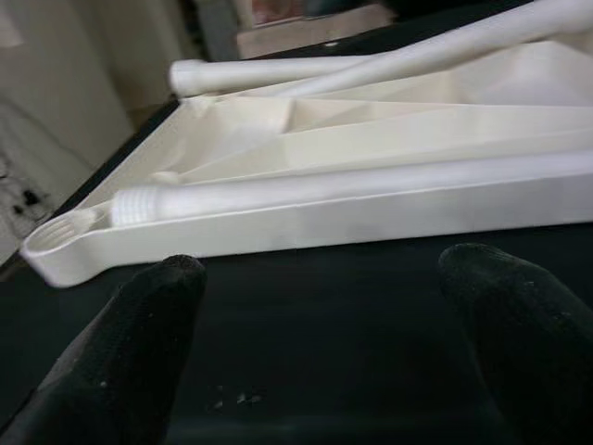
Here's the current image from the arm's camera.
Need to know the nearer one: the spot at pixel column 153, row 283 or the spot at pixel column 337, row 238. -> The spot at pixel column 153, row 283.
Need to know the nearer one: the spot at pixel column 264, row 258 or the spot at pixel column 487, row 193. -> The spot at pixel column 487, row 193.
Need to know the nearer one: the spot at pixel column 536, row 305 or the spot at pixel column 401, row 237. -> The spot at pixel column 536, row 305.
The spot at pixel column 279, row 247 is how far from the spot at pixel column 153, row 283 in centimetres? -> 14.0 centimeters.
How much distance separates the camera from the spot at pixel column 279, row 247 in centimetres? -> 21.8 centimeters.
